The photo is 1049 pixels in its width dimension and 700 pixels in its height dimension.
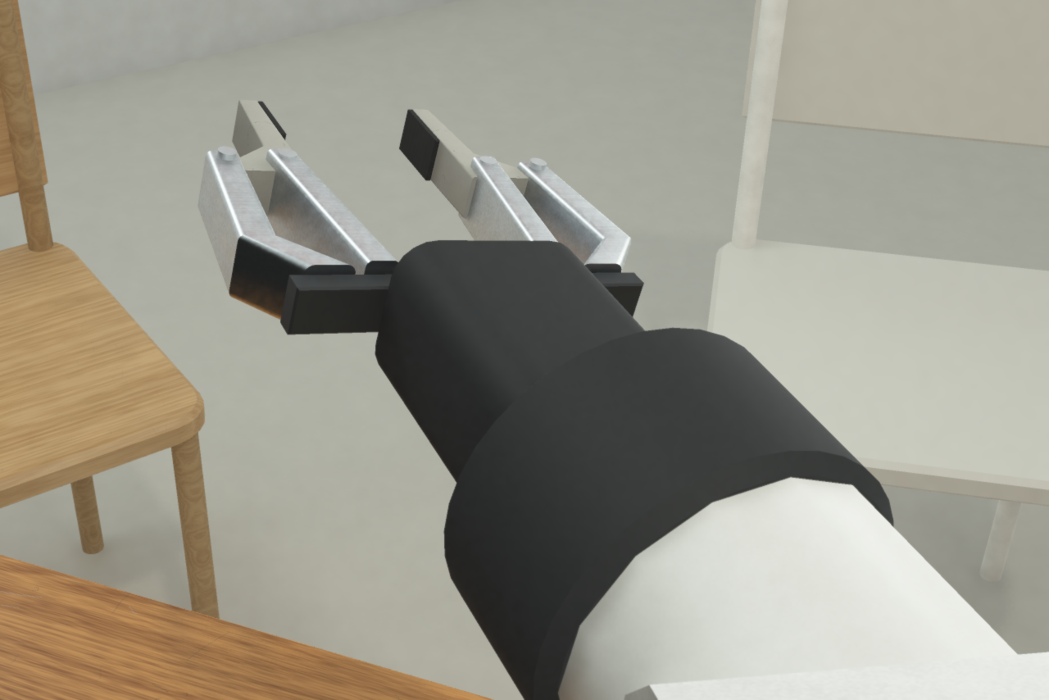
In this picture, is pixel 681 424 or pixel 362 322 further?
pixel 362 322

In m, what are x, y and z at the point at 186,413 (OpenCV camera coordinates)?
(-0.331, 0.062, 1.451)

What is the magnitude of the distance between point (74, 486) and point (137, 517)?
14.5cm

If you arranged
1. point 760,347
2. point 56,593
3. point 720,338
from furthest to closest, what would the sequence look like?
point 760,347 > point 56,593 > point 720,338

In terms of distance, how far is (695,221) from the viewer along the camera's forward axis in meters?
2.762

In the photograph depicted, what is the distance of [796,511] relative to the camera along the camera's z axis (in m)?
0.233

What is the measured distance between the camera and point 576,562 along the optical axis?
23.6cm

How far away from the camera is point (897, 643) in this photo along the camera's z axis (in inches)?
8.30

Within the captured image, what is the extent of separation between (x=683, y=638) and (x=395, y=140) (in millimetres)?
2839

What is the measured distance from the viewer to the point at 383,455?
7.050 feet

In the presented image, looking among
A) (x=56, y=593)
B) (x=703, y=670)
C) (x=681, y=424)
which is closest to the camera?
(x=703, y=670)

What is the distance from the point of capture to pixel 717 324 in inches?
63.59

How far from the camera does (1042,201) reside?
113.13 inches

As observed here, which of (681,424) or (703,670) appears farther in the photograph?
(681,424)

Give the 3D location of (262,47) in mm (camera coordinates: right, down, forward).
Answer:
(-599, -692, 3387)

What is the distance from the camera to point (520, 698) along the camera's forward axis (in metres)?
1.767

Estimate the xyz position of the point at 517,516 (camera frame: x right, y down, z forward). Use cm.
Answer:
(-0.1, 2.8, 24.9)

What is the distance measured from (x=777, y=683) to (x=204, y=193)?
0.664 ft

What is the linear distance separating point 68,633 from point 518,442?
0.362 metres

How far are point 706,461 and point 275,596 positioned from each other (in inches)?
67.90

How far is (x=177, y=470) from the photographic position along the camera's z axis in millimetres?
1485

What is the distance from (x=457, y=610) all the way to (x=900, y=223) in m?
1.321

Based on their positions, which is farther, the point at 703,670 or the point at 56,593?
the point at 56,593
